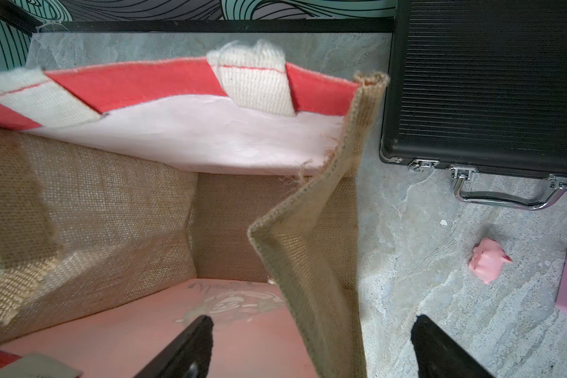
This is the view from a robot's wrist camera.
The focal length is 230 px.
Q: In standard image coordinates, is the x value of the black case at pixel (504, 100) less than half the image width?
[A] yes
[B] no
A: B
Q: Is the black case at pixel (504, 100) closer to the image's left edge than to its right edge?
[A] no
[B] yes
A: A
